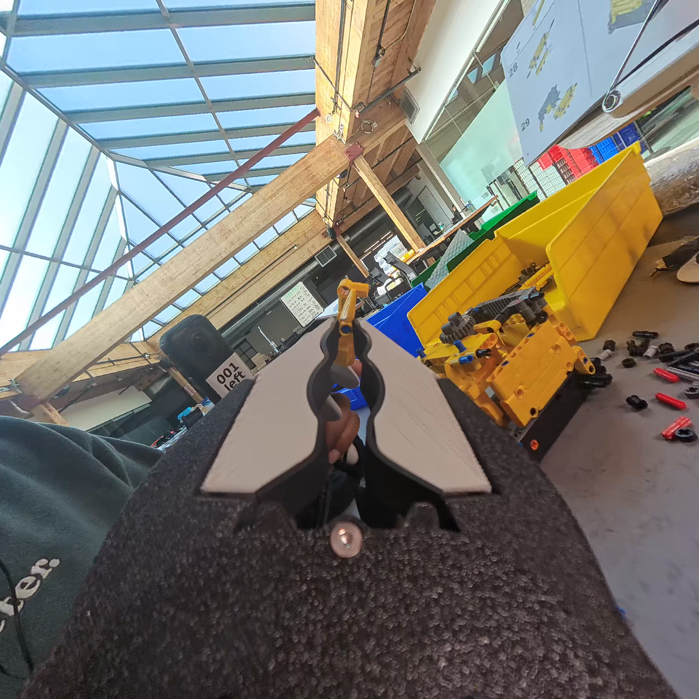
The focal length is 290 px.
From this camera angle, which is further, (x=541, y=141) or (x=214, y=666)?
(x=541, y=141)

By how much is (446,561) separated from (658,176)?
0.57 meters

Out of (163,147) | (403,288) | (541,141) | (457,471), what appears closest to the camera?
(457,471)

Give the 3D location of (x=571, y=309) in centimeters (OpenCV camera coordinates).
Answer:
(19.3, -3.4, 25.6)

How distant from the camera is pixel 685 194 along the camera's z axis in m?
0.36

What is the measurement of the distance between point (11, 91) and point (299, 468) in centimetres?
586.2

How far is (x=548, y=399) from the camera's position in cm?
20.2

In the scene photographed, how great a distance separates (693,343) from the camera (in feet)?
0.65

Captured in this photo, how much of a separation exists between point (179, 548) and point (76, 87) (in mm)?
5893

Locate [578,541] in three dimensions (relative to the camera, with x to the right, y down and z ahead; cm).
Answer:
(4.3, 3.6, 5.5)

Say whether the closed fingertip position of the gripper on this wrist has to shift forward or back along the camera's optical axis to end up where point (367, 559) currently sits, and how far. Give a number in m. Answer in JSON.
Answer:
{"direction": "back", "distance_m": 0.103}

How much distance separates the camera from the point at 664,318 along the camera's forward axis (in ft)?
0.79

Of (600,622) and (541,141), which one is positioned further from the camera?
(541,141)

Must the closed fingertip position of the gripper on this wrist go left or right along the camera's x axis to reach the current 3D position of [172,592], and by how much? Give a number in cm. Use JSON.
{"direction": "left", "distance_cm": 2.7}

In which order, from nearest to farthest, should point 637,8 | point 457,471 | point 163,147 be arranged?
point 457,471 → point 637,8 → point 163,147

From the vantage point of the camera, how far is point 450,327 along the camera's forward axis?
219 millimetres

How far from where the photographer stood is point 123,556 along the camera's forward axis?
2.07 inches

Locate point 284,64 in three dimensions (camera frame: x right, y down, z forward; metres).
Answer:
(-0.948, -4.162, 4.279)

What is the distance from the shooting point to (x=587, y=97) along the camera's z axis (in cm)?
24.9

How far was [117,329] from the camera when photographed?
481.0 cm

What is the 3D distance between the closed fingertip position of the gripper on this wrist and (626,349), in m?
0.24

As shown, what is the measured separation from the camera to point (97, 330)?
187.56 inches

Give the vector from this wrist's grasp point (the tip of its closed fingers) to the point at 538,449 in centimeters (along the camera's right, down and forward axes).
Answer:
(13.2, 8.4, 5.2)

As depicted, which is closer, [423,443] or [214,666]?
[214,666]

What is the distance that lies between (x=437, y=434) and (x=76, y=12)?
5.50 meters

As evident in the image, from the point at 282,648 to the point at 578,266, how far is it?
1.111ft

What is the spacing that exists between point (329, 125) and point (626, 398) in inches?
241.03
